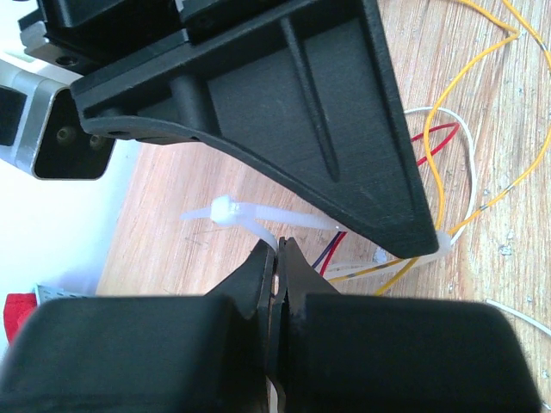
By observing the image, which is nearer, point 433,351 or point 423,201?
point 433,351

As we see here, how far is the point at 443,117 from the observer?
0.19 metres

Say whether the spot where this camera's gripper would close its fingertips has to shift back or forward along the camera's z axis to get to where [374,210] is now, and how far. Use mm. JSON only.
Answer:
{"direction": "back", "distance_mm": 46}

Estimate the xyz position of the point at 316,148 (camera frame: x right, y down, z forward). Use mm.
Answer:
(13, -19, 106)

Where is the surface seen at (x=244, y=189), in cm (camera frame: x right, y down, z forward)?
(-2.8, -1.7, 31.3)

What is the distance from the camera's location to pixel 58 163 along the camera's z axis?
14.7 cm

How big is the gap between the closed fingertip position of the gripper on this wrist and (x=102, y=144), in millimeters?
94

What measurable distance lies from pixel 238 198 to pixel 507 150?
21.3 cm

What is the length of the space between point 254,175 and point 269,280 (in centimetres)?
22.2

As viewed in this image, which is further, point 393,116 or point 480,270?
point 480,270

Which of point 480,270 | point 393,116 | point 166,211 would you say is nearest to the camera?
point 393,116

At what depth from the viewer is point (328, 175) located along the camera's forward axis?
0.11 metres

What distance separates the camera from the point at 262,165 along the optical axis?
0.11 meters

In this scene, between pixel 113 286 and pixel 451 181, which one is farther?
pixel 113 286

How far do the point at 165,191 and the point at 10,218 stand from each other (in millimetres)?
244

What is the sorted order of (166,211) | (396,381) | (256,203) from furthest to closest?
(166,211) > (256,203) > (396,381)

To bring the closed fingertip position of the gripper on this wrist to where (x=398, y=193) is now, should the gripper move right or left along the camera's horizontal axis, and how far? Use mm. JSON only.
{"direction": "right", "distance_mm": 43}

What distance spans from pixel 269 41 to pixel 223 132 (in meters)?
0.03

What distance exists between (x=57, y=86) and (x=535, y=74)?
0.721 feet

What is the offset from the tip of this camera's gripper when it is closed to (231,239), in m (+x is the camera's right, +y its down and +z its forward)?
(-0.034, 0.011, 0.157)

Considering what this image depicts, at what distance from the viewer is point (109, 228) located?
1.837 feet

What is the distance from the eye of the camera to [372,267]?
20.1 centimetres

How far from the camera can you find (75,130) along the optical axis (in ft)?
0.48

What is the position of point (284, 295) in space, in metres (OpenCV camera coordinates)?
(0.002, 0.021, 0.082)

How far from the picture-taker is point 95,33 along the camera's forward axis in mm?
101

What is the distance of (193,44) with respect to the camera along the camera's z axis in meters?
0.10

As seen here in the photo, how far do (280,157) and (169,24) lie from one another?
5.4cm
